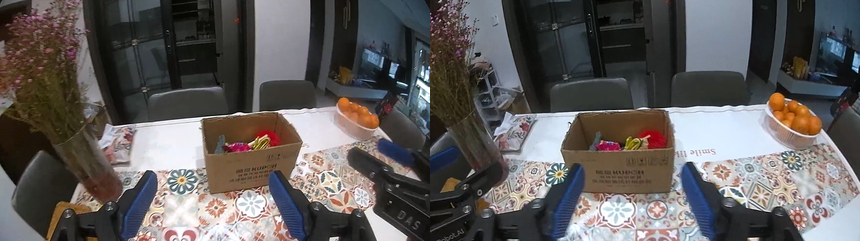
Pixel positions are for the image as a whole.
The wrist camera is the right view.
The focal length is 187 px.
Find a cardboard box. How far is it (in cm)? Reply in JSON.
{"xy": [618, 166], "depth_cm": 36.5}
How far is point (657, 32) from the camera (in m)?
1.526
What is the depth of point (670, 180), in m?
0.387
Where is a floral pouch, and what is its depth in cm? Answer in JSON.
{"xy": [516, 131], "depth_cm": 60.2}
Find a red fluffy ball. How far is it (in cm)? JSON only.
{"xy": [652, 135], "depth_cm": 46.3}
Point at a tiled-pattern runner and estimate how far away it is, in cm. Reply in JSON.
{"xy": [653, 214], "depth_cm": 37.6}
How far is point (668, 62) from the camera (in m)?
1.666
